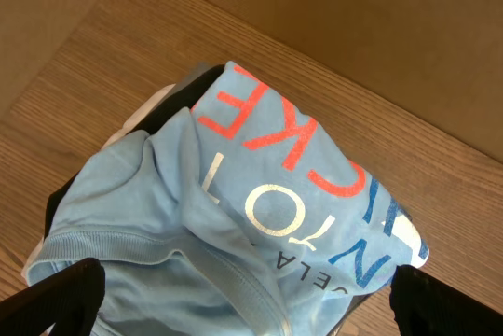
[request] Looking at this frame, how far are the fingertips from the blue cloth at [241, 229]? No need to be exact.
[reply] 10 centimeters.
